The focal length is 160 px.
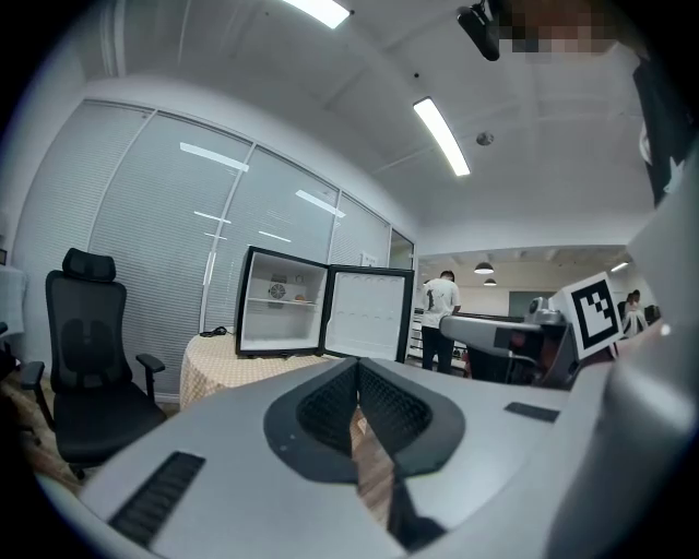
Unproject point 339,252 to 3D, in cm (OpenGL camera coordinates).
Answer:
(-13.6, 29.6, -186.1)

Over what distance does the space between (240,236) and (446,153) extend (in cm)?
234.1

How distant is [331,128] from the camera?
171.8cm

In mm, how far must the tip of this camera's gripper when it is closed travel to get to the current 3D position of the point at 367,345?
660

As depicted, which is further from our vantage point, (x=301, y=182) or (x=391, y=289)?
(x=301, y=182)

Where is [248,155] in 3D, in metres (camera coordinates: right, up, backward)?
(-0.924, 1.112, -1.140)

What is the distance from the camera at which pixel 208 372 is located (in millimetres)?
404

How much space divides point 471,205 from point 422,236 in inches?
43.40

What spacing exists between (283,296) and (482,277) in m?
4.404

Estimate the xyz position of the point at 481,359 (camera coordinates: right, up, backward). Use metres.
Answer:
(0.141, -0.088, -0.141)

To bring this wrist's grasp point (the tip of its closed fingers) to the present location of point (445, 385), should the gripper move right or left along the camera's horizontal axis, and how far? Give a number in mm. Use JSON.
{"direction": "right", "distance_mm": 37}

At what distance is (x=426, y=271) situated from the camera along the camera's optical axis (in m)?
3.633

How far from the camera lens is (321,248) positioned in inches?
67.29

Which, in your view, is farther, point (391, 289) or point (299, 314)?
point (299, 314)

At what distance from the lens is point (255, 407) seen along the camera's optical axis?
51 mm

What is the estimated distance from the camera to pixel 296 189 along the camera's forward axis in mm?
1489

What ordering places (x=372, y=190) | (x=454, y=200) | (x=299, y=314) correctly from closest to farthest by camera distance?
(x=299, y=314) → (x=372, y=190) → (x=454, y=200)

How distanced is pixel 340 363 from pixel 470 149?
294.6cm

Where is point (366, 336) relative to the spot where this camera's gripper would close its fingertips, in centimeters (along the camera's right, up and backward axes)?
(6.2, -21.3, -61.5)

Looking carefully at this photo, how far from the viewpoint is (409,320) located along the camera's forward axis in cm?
68.3

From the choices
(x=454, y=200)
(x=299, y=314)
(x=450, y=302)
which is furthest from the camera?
(x=454, y=200)

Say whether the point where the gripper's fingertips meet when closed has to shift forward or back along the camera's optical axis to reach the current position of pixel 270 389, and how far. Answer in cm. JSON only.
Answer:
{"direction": "back", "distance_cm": 4.3}

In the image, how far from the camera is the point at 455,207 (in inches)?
105.00

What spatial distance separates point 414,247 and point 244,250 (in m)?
2.842

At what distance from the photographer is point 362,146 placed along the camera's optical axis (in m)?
2.081

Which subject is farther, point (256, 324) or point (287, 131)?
point (287, 131)

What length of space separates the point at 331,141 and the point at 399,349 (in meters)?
2.363
